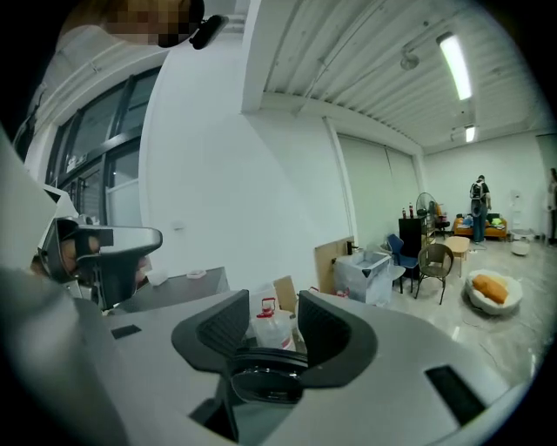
Operator: Find a jug. Give the pixel, then the depth in cm.
Robot: (270, 329), 73 cm
Operator: What's the range from the camera to the spot at pixel (365, 161), in cm? A rough figure will do.
Robot: 190
Operator: The spot at pixel (218, 209) is how far from the spot at pixel (187, 237), in cm? A rough figure will do.
Robot: 39
